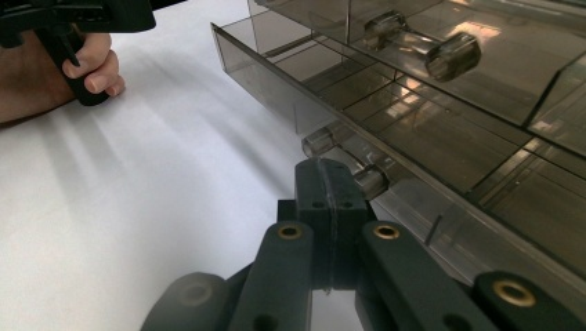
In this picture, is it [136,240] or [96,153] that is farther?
[96,153]

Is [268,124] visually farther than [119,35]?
No

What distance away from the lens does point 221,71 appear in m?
0.261

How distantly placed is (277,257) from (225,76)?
222mm

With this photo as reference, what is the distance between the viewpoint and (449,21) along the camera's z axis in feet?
0.266

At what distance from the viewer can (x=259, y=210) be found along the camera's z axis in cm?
16.0

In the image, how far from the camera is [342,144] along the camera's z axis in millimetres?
103

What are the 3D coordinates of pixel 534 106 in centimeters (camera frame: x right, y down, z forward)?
(6.1, -1.5, 7.5)

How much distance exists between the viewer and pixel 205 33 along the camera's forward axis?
0.319 m

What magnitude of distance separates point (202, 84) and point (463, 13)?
0.696 ft

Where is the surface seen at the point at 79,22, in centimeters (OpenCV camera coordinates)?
(-10.8, -7.3, 15.1)

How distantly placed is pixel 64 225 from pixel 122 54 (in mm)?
211

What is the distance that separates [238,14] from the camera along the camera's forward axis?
1.135 ft

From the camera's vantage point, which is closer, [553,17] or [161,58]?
[553,17]

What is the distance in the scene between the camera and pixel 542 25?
6.5 centimetres

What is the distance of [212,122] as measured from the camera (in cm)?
21.5

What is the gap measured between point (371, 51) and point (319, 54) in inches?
3.59
